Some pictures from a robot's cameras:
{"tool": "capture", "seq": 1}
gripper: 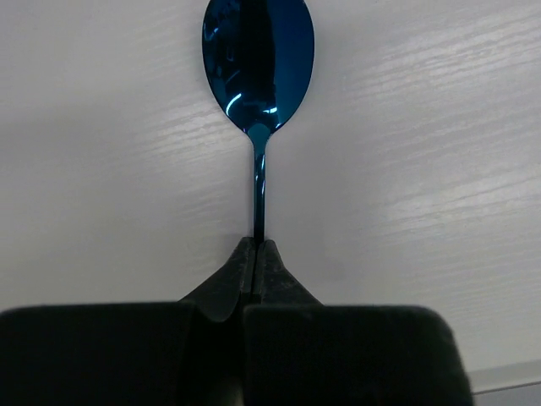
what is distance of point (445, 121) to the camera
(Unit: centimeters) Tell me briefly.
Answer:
Looking through the camera, point (445, 121) is about 13.2 centimeters away.
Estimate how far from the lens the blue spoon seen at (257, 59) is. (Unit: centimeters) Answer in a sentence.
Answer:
The blue spoon seen at (257, 59) appears at a camera distance of 12.1 centimeters.
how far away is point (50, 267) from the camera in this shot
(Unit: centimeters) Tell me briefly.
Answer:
The scene depth at point (50, 267) is 15.6 centimeters.
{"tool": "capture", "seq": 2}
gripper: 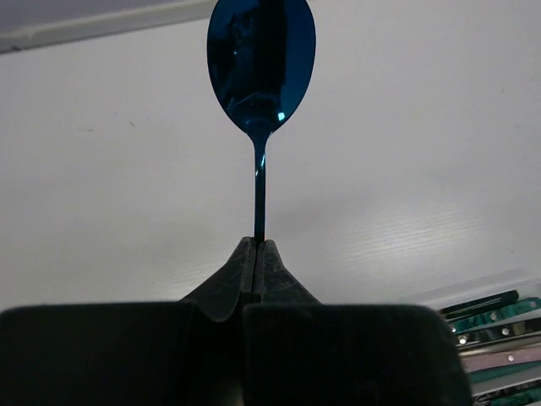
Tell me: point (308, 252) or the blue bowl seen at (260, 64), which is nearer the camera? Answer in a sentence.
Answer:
Between point (308, 252) and the blue bowl seen at (260, 64), the lens is nearest to the blue bowl seen at (260, 64).
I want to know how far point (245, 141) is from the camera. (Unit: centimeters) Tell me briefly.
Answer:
Looking through the camera, point (245, 141) is about 40.6 centimeters away.
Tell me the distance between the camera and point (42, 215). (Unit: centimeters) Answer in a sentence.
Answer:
From where the picture was taken, point (42, 215) is about 37.9 centimeters away.
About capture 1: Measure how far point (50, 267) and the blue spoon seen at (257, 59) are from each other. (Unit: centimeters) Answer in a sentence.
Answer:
The direct distance between point (50, 267) and the blue spoon seen at (257, 59) works out to 13.4 centimeters.
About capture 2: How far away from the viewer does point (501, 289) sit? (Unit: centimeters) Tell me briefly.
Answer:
The distance from the camera to point (501, 289) is 35.5 centimeters.
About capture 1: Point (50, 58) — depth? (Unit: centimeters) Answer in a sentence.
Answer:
From where the picture was taken, point (50, 58) is about 12.8 centimeters away.
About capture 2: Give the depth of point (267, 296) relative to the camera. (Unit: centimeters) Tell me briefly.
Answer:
Point (267, 296) sits 8.2 centimeters from the camera.
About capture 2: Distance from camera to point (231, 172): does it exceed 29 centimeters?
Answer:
Yes.
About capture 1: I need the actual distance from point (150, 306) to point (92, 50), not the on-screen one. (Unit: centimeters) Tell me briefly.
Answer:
Point (150, 306) and point (92, 50) sit about 13.0 centimeters from each other.
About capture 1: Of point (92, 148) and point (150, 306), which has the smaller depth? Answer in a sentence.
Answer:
Of point (92, 148) and point (150, 306), the shallower in depth is point (150, 306).
